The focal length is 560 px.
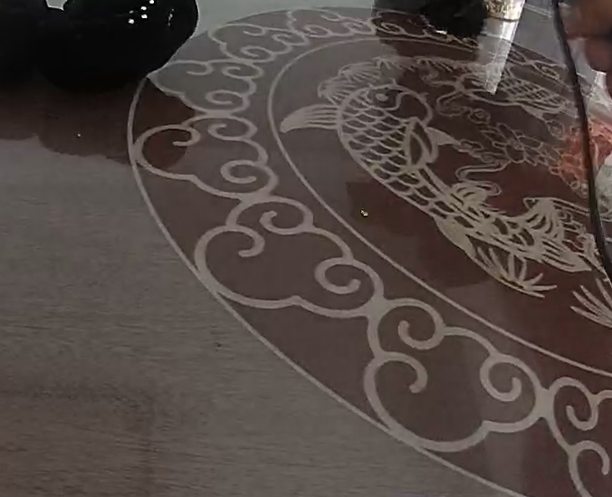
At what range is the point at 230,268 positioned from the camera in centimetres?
15.7

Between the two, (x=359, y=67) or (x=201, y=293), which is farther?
(x=359, y=67)

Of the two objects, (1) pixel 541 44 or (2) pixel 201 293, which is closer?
(2) pixel 201 293

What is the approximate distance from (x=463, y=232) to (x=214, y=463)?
0.119 meters

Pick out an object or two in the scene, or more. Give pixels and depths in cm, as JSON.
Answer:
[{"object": "dark table", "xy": [93, 350], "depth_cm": 12.8}]

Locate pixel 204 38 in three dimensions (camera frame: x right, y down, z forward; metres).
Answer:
(-0.046, -0.109, 0.269)

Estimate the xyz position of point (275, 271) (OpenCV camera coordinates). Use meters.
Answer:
(-0.009, 0.006, 0.159)

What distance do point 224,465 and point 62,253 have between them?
0.258ft

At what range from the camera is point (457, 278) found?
0.173 meters

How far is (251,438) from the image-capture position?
121 millimetres

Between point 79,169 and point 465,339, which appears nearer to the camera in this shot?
point 465,339

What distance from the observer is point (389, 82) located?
26.5 centimetres

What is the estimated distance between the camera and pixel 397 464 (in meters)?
0.123

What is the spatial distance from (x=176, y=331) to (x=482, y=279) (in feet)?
0.325

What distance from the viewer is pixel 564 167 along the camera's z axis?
9.72 inches

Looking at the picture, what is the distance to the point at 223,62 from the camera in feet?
0.821

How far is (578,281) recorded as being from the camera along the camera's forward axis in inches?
7.38

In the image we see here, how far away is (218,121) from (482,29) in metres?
0.240
